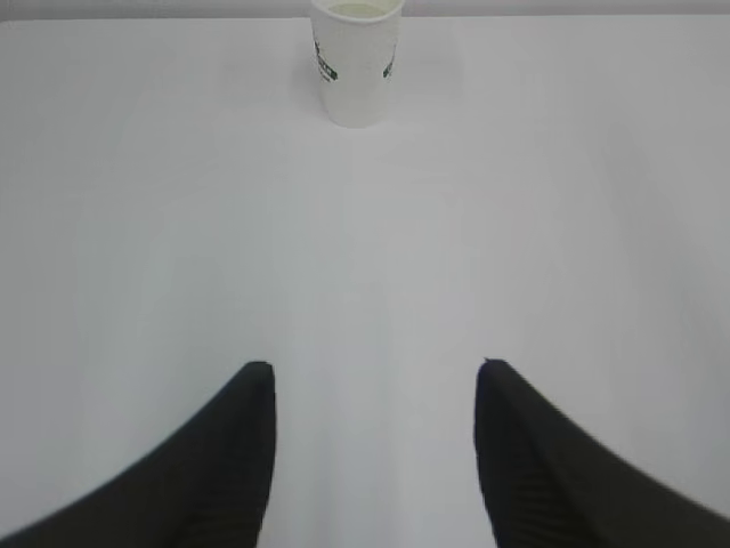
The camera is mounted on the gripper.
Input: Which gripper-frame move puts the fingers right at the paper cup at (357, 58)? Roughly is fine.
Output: 1 cm left / 6 cm up / 37 cm forward.
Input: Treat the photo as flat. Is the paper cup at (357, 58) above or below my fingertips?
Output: Above.
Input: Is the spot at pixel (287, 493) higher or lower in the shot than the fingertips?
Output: Lower.
